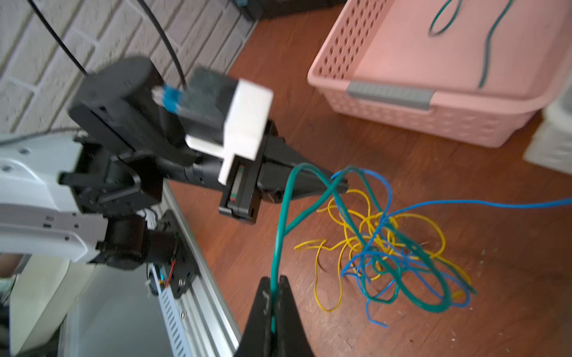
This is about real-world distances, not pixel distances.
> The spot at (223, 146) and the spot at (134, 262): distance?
Around 34.4 cm.
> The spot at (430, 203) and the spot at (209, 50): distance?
Around 63.7 cm.
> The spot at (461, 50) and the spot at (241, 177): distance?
Around 30.4 cm.
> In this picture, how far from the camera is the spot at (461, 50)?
Around 24.5 cm.
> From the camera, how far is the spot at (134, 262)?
Around 35.3 cm.
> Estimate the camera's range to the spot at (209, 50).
Around 58.8 cm.
